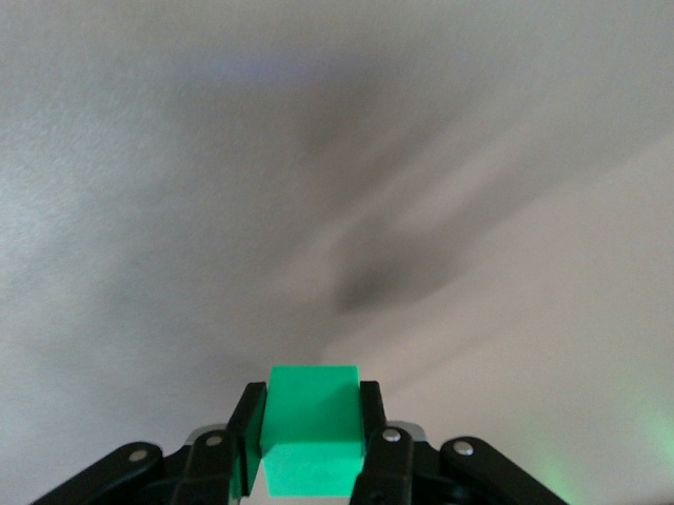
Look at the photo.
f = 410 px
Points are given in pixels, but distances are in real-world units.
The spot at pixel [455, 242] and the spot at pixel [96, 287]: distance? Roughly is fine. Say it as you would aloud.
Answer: seventeen centimetres
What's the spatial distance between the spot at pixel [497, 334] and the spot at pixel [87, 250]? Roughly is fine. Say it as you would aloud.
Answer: twenty-two centimetres
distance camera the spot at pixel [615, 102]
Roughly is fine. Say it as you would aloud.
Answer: sixteen centimetres
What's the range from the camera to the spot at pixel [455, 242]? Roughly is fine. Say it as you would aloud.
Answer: nineteen centimetres
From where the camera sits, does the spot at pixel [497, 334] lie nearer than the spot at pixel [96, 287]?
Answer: no
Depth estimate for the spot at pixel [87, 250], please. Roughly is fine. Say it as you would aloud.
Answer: eighteen centimetres
